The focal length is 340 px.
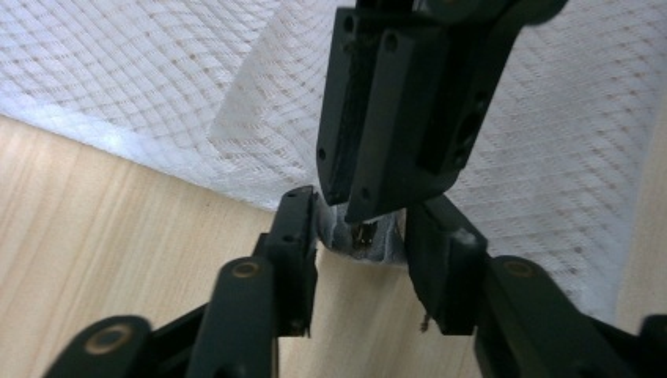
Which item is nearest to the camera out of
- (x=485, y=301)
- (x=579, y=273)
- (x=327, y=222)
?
(x=485, y=301)

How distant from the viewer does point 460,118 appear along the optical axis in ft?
0.189

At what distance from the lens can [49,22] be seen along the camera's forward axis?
15.5 cm

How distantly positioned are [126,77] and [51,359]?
0.116 meters

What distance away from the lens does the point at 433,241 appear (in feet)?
0.240

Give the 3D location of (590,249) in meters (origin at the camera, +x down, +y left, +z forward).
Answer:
(0.020, -0.084, 0.111)

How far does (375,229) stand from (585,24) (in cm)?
11.5

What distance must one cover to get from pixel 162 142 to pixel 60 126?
5.0 centimetres

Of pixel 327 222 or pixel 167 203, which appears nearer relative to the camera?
pixel 327 222

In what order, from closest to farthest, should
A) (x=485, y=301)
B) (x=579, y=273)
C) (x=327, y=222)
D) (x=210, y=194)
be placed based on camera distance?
(x=485, y=301) → (x=327, y=222) → (x=579, y=273) → (x=210, y=194)

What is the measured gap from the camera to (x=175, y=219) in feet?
0.438

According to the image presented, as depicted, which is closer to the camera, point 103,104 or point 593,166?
point 593,166

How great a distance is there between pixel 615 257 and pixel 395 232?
3.05 inches

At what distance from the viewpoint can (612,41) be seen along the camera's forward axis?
123mm

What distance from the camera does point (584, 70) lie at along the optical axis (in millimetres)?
123

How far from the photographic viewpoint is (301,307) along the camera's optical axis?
6.8 centimetres

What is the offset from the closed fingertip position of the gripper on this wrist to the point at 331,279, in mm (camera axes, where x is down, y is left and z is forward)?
(24, 10, 7)

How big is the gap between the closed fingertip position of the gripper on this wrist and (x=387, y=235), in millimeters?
23

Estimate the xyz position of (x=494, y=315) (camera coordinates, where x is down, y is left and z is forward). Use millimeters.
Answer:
(23, -29, 62)

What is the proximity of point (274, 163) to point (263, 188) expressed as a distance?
10 millimetres

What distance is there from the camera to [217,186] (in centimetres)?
13.1

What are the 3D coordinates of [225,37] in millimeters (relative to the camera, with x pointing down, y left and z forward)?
(-64, 46, 144)

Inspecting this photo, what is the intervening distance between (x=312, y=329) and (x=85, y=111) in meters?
0.132

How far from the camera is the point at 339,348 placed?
0.380 feet

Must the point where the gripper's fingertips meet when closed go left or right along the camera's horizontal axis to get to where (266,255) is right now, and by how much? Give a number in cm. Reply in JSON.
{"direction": "left", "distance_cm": 2.3}

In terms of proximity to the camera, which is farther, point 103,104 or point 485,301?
point 103,104

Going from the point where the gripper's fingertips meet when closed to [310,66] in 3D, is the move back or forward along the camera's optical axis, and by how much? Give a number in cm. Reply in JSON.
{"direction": "forward", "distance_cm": 2.4}
